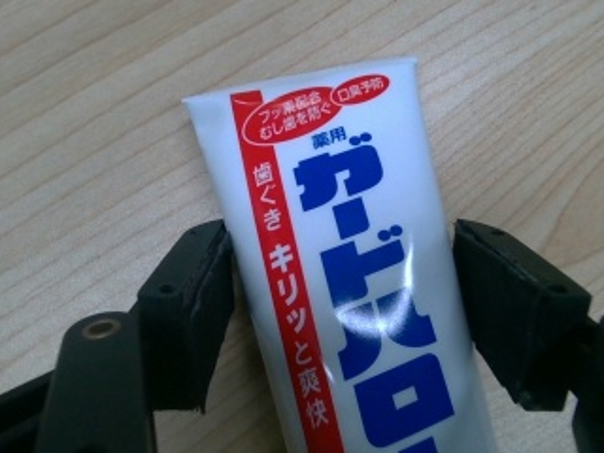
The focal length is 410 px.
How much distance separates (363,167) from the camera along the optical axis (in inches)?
3.52

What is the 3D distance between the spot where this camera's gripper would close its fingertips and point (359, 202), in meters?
0.028

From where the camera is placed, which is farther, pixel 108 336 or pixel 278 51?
pixel 278 51

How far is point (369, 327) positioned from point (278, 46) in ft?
0.267

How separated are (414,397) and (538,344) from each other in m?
0.025

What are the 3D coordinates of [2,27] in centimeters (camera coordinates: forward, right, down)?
(11.3, -8.4, -5.6)

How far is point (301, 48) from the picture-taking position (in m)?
0.116

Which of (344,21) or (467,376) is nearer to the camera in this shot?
(467,376)

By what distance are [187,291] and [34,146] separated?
7.6 centimetres

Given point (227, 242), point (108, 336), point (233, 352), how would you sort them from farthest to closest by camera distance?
point (233, 352)
point (227, 242)
point (108, 336)

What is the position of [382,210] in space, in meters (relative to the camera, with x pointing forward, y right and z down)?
(0.086, 0.017, -0.003)

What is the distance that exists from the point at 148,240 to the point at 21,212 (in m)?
0.035

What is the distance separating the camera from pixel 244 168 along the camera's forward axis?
0.092 meters

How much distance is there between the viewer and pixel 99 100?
0.111 meters

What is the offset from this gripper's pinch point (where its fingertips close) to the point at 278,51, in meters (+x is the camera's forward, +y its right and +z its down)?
(0.003, -0.016, -0.056)

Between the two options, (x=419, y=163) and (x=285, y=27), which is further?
(x=285, y=27)

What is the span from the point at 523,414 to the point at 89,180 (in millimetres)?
129

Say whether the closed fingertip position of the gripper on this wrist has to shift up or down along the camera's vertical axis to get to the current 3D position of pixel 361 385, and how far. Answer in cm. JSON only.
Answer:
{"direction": "down", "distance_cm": 2.4}

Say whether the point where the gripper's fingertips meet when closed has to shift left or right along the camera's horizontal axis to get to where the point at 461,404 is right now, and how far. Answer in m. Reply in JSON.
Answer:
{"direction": "right", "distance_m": 0.020}

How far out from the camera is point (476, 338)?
8.2 centimetres

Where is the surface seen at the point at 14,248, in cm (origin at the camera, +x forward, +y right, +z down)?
(10.6, -7.6, 0.6)

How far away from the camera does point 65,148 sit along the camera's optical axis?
10.9 centimetres

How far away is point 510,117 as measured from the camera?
0.116m

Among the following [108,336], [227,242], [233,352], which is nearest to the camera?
[108,336]

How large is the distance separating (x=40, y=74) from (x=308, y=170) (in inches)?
3.26

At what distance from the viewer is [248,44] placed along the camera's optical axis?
0.378ft

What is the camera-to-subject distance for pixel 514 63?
0.387 ft
